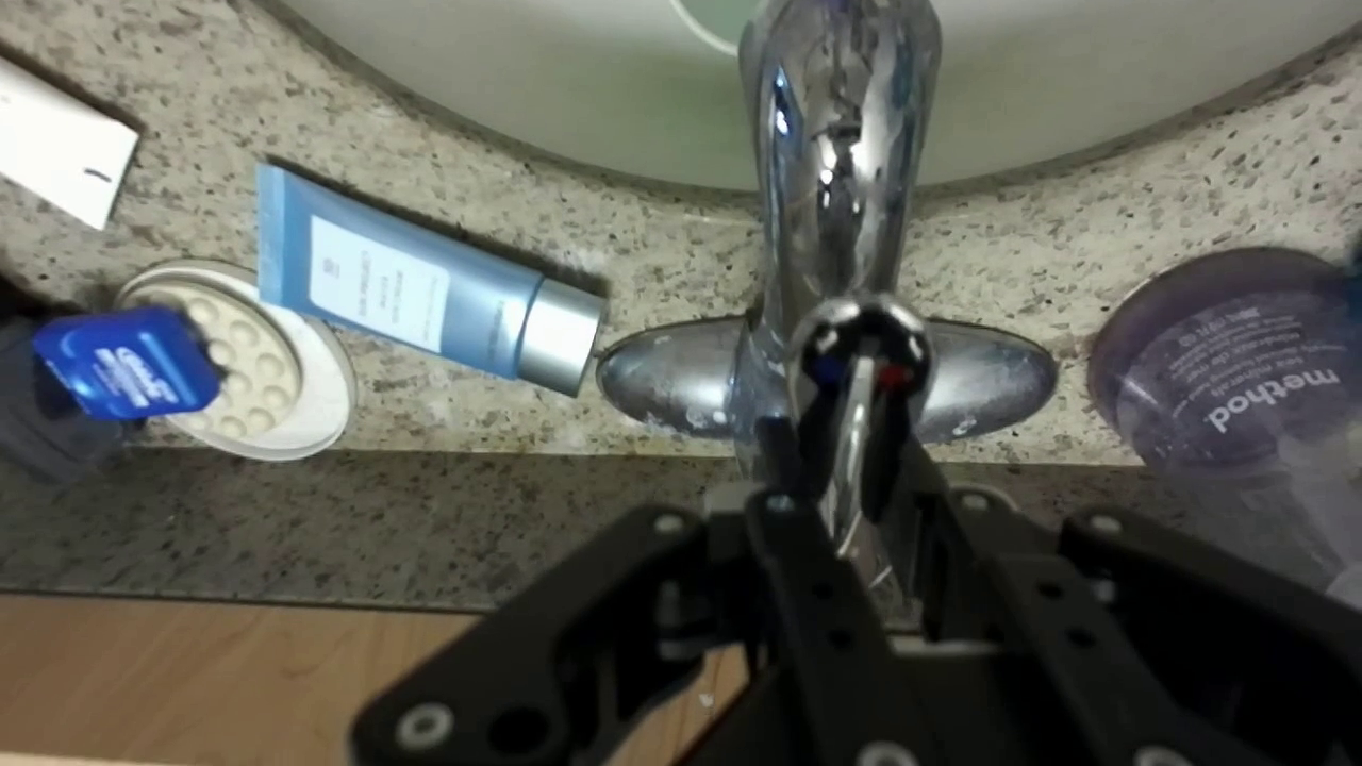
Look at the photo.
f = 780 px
I need the length of the blue tube at (403, 278). Give it in inches. Tell me briefly. Answer: Around 4.7 inches long.
nearer the camera? the soap dish at (256, 367) or the chrome tap at (841, 180)
Tell me briefly. Answer: The chrome tap, by the look of it.
Estimate how far from the lens the blue tube at (403, 278) is. Give it in inches. Tell me briefly. Answer: Close to 10.0 inches.
Checking: how far is the purple soap bottle at (1224, 362) from my camera right now (inches)? Tell me briefly. Answer: The camera is 8.6 inches from the purple soap bottle at (1224, 362).
